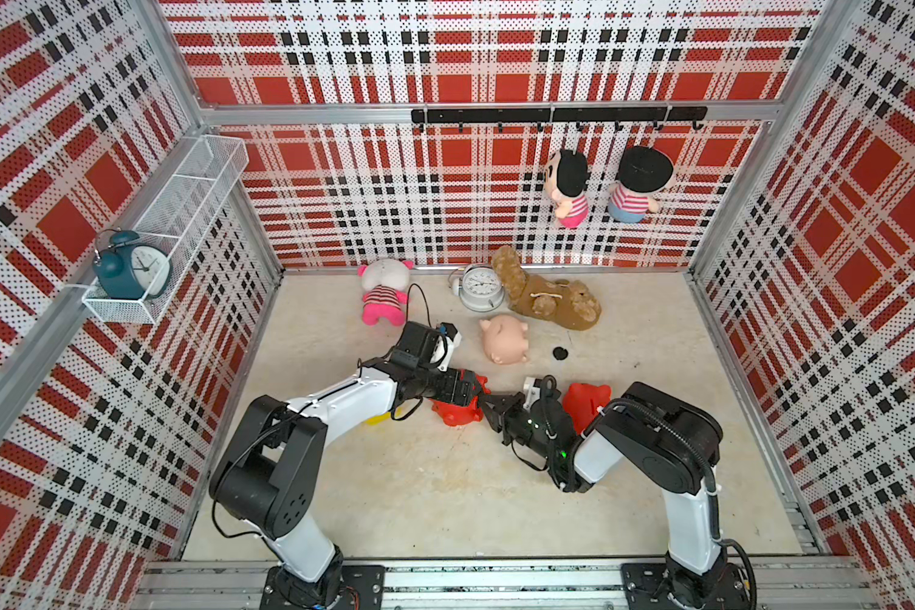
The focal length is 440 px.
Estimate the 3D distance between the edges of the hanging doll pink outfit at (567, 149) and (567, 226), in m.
0.17
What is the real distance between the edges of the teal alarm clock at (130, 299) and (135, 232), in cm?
10.4
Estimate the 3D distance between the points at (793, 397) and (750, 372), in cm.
14.6
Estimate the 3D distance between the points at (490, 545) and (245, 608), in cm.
41.8
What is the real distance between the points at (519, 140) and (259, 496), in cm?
84.7
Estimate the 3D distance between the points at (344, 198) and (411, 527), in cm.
76.5
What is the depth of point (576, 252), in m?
1.28
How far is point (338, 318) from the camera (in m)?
1.12
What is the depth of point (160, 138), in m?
0.82
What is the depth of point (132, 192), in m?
0.76
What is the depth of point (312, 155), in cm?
101.1
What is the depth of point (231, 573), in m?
0.78
